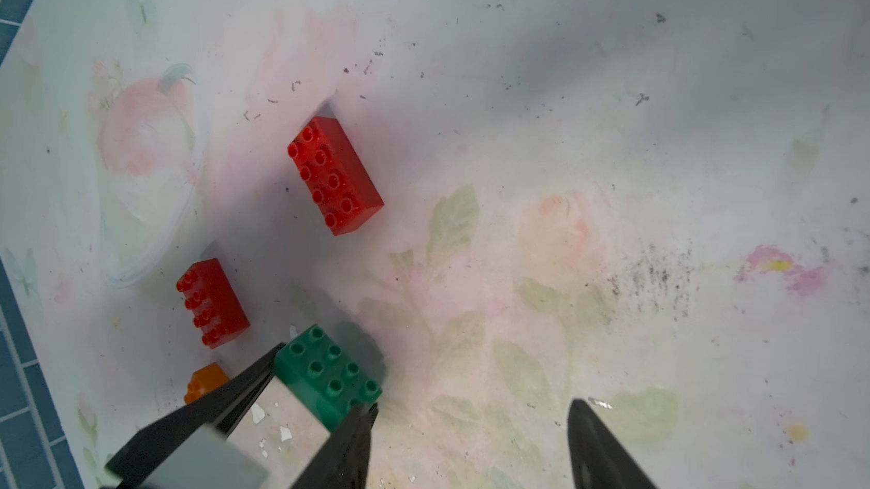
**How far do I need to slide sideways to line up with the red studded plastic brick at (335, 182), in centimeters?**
8.0 left

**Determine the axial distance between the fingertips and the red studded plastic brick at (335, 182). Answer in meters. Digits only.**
0.141

